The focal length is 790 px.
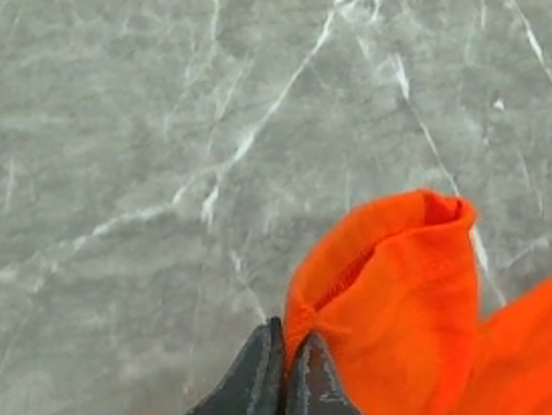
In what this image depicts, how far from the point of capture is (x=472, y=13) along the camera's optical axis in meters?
0.499

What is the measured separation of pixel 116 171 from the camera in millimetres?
401

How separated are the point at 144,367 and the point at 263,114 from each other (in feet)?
0.504

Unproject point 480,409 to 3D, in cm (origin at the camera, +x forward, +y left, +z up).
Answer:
(34.8, -9.2, -9.1)

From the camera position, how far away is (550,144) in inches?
18.15

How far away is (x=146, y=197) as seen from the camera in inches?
15.62

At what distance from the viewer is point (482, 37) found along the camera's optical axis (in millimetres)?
491

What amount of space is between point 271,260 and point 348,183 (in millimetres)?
64

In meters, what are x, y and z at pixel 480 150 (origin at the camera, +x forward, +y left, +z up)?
(0.449, -0.117, 0.032)

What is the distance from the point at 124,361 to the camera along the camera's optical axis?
355mm

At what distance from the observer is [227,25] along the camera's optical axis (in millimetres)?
458

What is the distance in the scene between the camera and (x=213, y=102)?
43.1 cm

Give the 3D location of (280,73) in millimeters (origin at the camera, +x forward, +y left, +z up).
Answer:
(448, -3, 74)

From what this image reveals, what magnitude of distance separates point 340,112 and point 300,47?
0.047 meters

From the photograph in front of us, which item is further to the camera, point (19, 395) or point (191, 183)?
point (191, 183)

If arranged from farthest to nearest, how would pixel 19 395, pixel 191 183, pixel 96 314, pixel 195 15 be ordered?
pixel 195 15 > pixel 191 183 > pixel 96 314 > pixel 19 395

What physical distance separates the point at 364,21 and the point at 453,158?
0.337 ft

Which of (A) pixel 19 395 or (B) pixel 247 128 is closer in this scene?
(A) pixel 19 395

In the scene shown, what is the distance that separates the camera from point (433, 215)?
230mm

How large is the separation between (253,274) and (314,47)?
5.85 inches

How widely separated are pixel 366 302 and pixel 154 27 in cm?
28.6

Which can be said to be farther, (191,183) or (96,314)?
(191,183)

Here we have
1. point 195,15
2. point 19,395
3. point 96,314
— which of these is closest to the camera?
point 19,395
